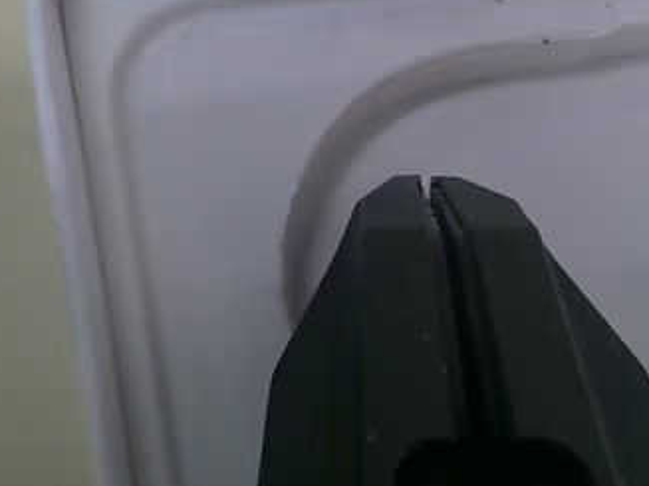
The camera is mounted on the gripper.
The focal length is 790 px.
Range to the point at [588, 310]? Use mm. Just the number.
71
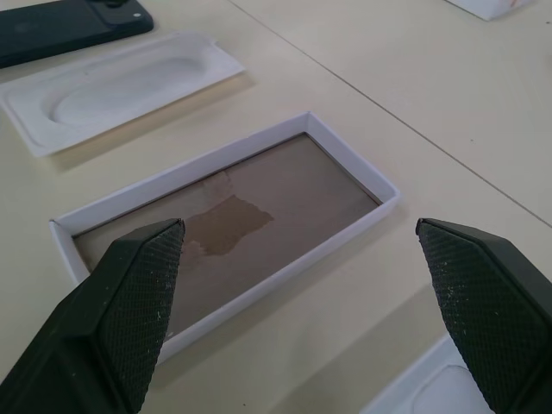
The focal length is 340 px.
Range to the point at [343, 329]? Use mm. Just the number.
175
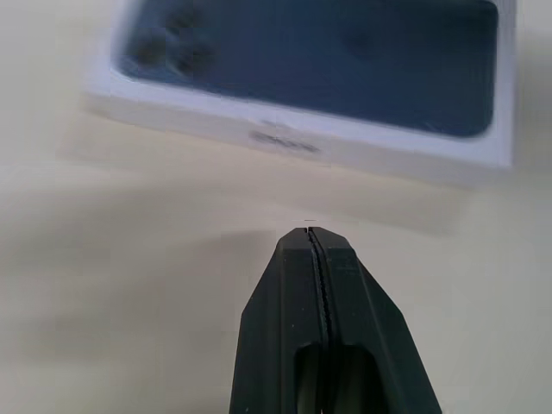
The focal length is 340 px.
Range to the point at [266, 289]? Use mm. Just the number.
72
